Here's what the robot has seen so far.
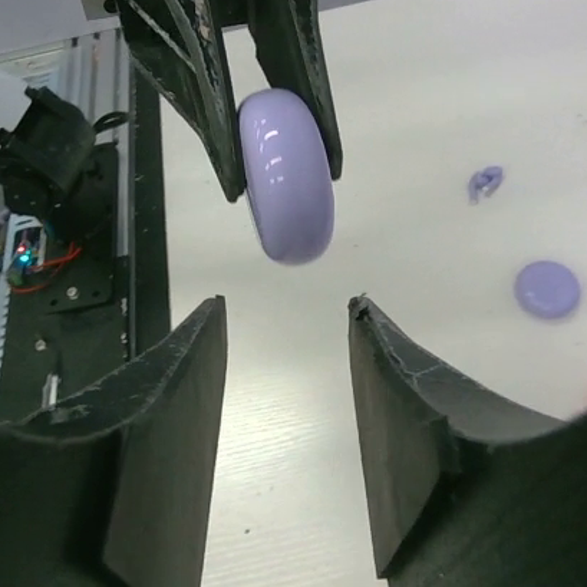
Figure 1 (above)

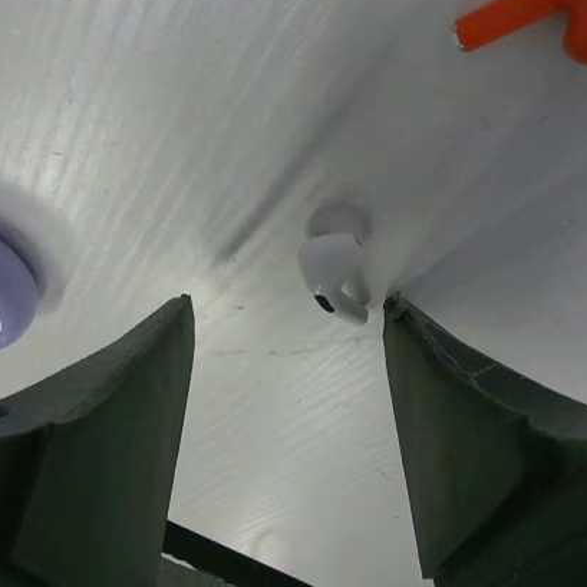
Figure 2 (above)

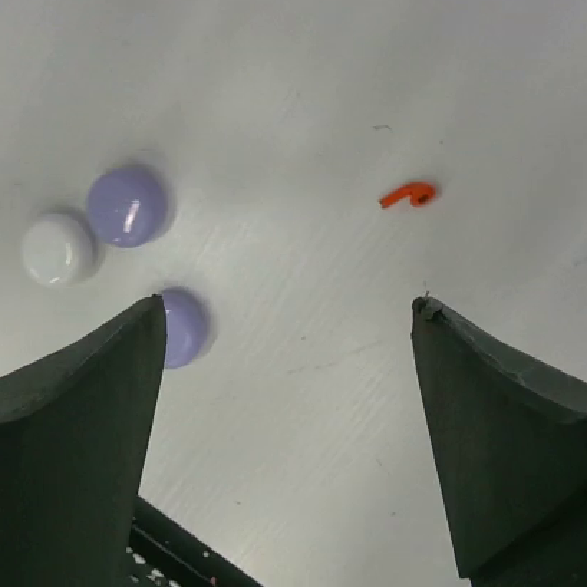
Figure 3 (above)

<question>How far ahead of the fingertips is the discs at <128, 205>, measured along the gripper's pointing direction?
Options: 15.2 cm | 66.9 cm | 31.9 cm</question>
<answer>15.2 cm</answer>
